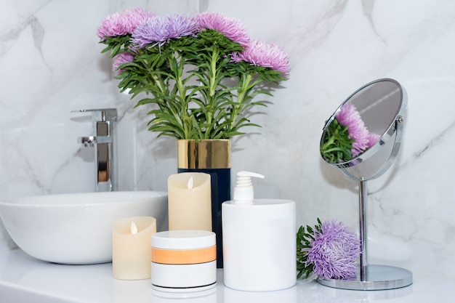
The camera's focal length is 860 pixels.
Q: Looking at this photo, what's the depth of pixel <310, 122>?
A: Roughly 1.47 m.
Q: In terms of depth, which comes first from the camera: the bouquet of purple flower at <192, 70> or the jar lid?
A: The jar lid.
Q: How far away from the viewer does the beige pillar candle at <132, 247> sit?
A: Roughly 1.34 m.
